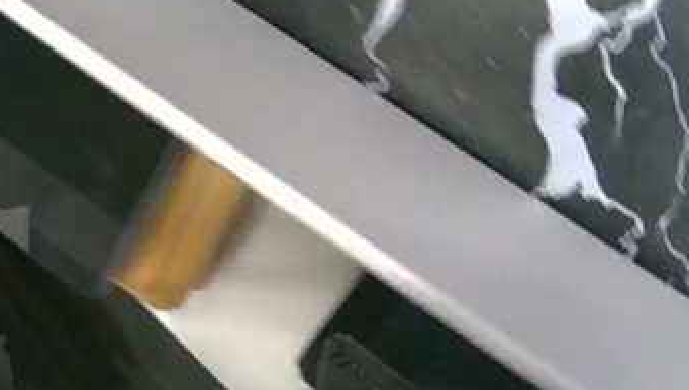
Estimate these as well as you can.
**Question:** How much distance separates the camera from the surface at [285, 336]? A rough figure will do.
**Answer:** 20 centimetres

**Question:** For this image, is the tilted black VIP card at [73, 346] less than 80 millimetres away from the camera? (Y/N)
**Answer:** N

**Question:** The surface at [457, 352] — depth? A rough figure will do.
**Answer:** 18 centimetres

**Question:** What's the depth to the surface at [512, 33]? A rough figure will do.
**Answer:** 18 centimetres

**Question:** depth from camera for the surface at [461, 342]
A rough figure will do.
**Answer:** 18 centimetres

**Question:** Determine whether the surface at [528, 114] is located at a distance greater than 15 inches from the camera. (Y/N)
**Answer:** N

